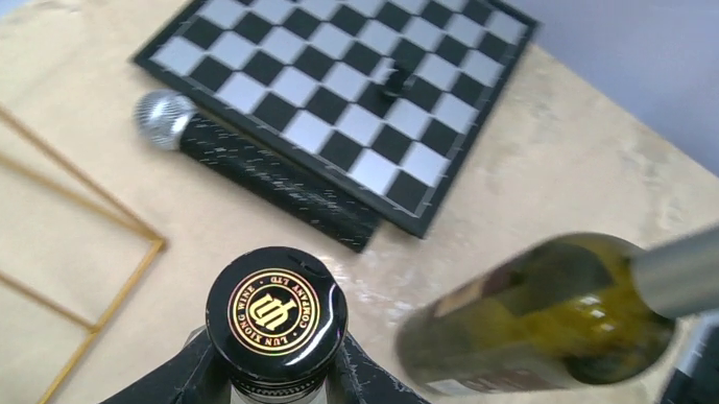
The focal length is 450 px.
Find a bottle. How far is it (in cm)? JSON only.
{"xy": [558, 323], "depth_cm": 19.2}
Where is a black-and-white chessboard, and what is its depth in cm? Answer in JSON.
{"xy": [279, 63], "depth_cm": 43.4}
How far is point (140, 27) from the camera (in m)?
0.452
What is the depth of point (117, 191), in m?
0.391
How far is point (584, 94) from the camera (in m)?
0.503
